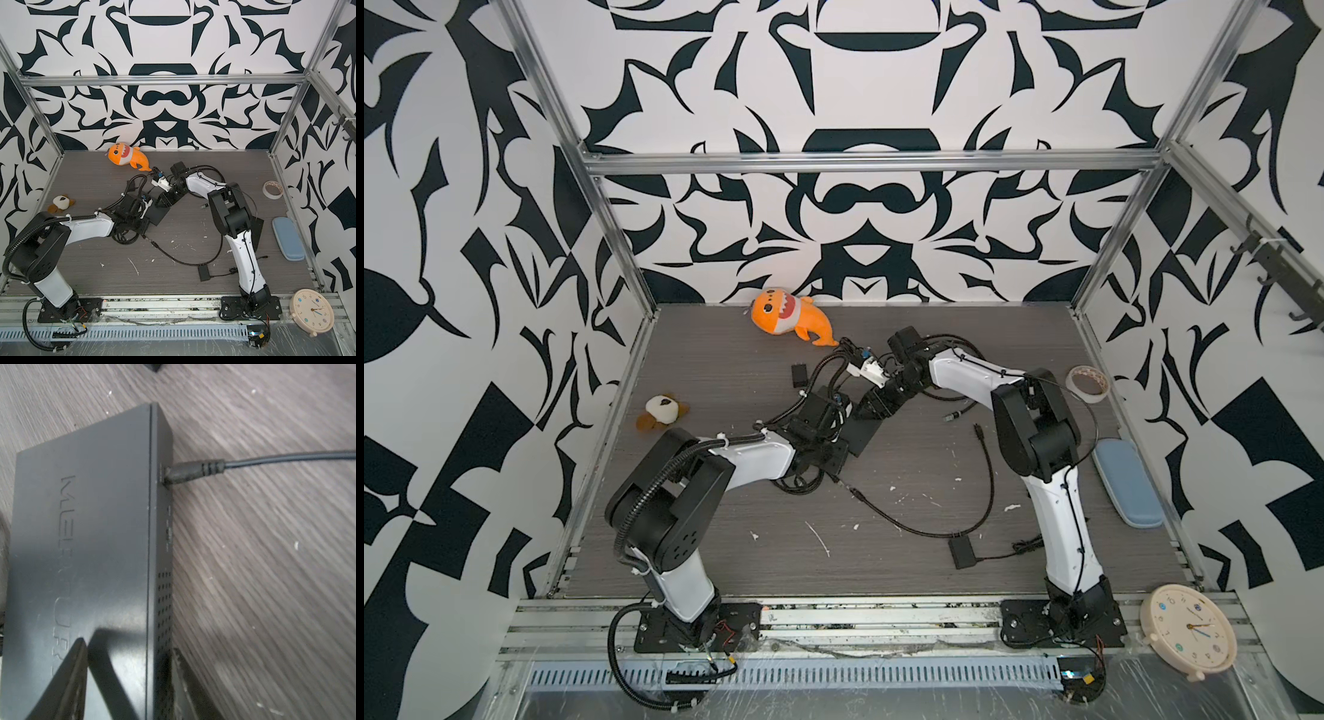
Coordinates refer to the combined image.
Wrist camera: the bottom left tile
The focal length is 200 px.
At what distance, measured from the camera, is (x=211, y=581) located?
10.2 cm

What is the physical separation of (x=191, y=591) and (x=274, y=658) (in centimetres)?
4.1

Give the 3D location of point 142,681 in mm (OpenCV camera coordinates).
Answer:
(-15, 52, 78)

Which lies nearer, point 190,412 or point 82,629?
point 82,629

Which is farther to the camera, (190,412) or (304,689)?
(190,412)

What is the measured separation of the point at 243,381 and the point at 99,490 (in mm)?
86

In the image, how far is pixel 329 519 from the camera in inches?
3.69

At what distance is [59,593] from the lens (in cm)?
9.5

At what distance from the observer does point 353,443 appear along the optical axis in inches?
3.71

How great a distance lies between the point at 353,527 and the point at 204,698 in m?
0.080

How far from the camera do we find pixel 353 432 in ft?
0.310

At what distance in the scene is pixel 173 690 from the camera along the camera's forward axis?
69mm

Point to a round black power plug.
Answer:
(187, 472)

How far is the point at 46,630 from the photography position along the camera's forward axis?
9.4 cm

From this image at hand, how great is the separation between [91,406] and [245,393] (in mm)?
99

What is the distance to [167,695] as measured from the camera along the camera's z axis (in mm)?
88

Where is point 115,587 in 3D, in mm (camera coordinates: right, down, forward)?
(-29, 19, 86)
